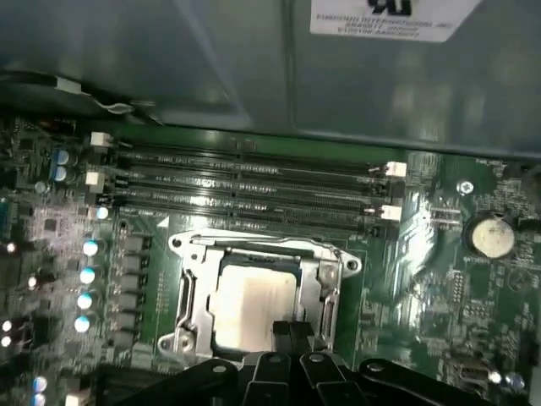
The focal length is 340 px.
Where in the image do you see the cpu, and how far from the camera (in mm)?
(249, 298), 174 mm

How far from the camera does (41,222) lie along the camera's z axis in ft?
0.629

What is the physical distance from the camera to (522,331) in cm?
17.1

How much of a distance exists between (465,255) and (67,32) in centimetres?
19.5

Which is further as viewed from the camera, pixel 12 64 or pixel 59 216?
pixel 59 216

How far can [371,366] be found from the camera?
0.349 feet

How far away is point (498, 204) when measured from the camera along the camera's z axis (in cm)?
17.2

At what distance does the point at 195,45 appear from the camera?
0.092 m

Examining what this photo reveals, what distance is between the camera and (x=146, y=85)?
135 millimetres

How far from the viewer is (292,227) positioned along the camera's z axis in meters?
0.179

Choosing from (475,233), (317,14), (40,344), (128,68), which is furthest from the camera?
(40,344)

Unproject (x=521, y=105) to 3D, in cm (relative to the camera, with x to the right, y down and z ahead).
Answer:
(8.0, -3.3, 10.6)

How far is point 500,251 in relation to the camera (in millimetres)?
167

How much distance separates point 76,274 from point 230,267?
0.091 metres

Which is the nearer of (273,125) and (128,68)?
(128,68)

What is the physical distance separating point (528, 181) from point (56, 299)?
10.46 inches

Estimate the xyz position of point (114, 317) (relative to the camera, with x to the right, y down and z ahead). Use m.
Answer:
(-0.087, 0.062, 0.187)

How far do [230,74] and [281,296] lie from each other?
0.365 ft
